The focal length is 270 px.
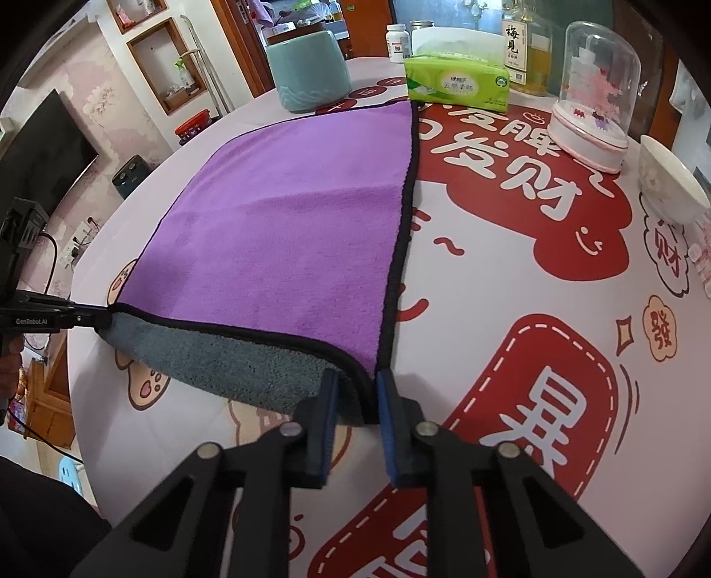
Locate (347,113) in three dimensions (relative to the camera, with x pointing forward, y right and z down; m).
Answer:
(0.280, -0.012, -0.243)

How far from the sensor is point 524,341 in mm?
130

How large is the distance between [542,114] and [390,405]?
1.388 feet

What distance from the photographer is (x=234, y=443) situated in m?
0.134

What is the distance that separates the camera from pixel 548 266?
0.478 feet

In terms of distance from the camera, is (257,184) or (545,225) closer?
(545,225)

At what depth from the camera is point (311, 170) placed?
0.750 feet

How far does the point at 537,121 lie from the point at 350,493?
1.395 ft

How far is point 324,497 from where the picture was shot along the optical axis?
11.4 cm

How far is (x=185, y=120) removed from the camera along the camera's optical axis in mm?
1058

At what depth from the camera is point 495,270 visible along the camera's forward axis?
0.500 ft

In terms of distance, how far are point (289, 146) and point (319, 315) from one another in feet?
0.717

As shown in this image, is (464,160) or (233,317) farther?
(464,160)

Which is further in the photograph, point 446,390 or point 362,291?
point 362,291

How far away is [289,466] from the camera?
0.205 feet

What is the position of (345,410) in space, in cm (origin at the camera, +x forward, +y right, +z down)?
(12.5, -0.6, 5.1)

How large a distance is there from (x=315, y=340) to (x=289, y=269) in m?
0.059

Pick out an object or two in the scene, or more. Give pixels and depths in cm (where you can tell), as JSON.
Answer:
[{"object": "teal jar", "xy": [311, 67]}, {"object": "glass bottle", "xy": [525, 49]}, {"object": "towel", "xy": [285, 222], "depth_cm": 20.0}, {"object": "tablecloth", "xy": [511, 311], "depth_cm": 13.9}, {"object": "green tissue pack", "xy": [458, 85], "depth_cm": 23.4}, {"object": "clear dome ornament", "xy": [596, 98]}]
